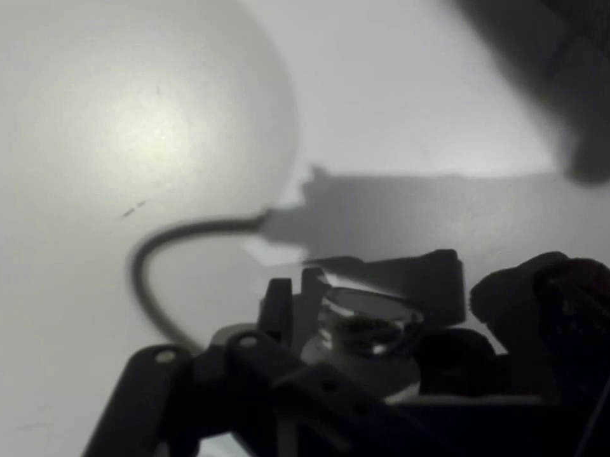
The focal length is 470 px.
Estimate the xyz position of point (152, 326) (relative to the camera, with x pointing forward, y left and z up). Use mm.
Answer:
(197, 63, -41)

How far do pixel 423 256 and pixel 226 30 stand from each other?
123 millimetres

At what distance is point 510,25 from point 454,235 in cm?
9.0

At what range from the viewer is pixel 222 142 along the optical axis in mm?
190

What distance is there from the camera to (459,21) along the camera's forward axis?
0.616 feet

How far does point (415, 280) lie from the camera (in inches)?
7.87

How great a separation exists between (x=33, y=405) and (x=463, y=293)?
18.7 cm

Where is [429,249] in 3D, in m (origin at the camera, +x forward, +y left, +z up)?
(0.199, -0.054, -0.009)

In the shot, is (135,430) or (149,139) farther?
(149,139)

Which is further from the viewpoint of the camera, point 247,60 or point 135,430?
point 247,60

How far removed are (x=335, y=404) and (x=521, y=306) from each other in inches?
5.85

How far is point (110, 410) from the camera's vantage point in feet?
0.30

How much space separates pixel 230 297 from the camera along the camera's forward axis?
197mm

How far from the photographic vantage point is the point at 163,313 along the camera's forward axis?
19.6 cm

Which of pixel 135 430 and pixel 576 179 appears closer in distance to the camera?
pixel 135 430

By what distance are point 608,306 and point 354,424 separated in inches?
5.13

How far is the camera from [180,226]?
0.19 meters

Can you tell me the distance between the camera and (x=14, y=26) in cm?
18.3

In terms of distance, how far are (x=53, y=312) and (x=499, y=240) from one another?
0.19 m

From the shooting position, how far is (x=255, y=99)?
0.19 meters

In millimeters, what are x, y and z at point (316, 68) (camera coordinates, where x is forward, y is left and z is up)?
(188, -5, 64)
